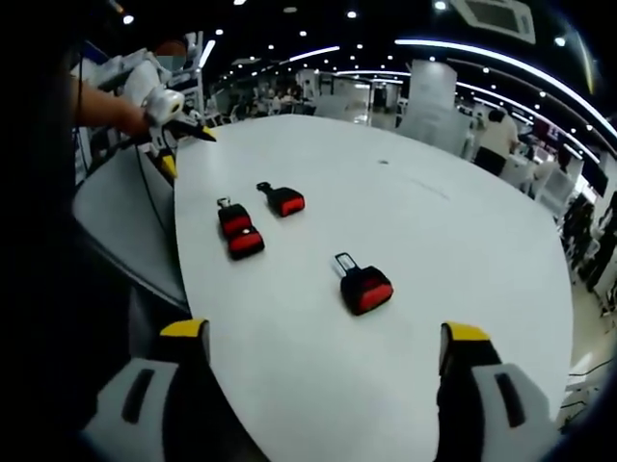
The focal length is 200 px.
The depth at point x=435, y=258 is 28.3 centimetres.
Point x=442, y=308 lies at roughly 21.4 centimetres from the camera.
Subtracting the depth of point x=330, y=395 from that of point x=209, y=315 gives 6.2 centimetres.
Between point x=252, y=125 and point x=272, y=324, the one lying at greater depth is point x=252, y=125.
The camera sees point x=330, y=130 at a depth of 103.0 centimetres.
A straight line from point x=330, y=395 to point x=330, y=130 would be 115.1 centimetres long.
